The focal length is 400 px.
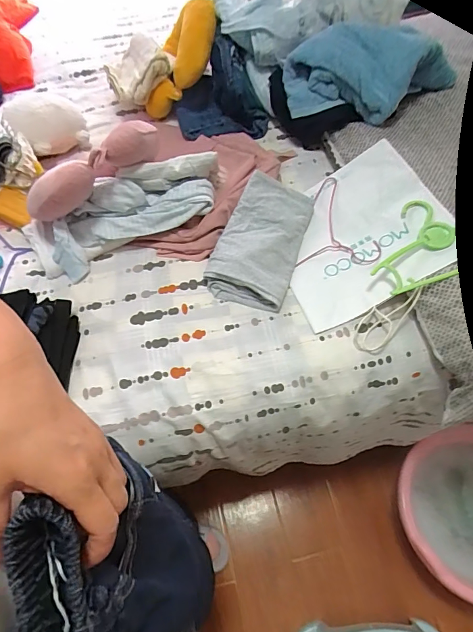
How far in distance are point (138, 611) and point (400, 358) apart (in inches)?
22.96

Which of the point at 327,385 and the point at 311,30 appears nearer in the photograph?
the point at 327,385

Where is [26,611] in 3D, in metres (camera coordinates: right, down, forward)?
(-0.108, 0.151, 0.207)

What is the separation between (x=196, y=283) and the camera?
2.573 ft

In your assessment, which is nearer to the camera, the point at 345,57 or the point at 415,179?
the point at 415,179

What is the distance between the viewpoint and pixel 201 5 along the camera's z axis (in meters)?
0.989

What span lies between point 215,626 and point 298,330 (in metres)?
0.819

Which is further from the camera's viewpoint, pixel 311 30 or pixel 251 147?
pixel 311 30

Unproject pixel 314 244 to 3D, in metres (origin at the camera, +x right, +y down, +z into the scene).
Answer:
(0.159, -0.146, 0.826)

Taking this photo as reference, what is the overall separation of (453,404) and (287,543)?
2.130ft

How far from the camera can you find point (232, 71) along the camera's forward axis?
105.0 centimetres

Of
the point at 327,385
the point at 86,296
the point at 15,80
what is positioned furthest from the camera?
the point at 15,80

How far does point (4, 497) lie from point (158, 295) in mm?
573

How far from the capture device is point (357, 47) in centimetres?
95.2

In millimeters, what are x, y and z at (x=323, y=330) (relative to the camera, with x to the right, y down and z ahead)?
(158, 26, 734)

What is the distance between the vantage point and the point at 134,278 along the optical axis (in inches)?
31.61

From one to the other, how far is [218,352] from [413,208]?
0.471m

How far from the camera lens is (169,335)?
72.9 cm

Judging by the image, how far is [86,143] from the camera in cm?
101.5

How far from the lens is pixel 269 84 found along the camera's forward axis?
3.387 ft

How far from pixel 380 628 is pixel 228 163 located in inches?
42.08

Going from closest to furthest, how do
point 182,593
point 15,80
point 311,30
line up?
point 182,593 < point 311,30 < point 15,80

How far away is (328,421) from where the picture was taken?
73.4 cm
